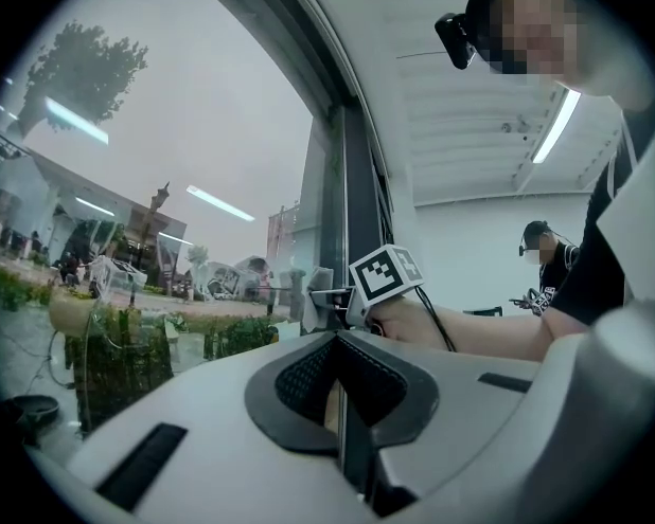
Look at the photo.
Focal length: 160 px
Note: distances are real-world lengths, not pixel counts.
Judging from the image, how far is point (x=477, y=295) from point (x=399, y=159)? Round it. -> 2.1 meters
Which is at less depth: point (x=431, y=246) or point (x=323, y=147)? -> Point (x=323, y=147)
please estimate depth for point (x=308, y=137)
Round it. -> 0.7 meters
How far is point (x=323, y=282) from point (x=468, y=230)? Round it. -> 2.7 meters
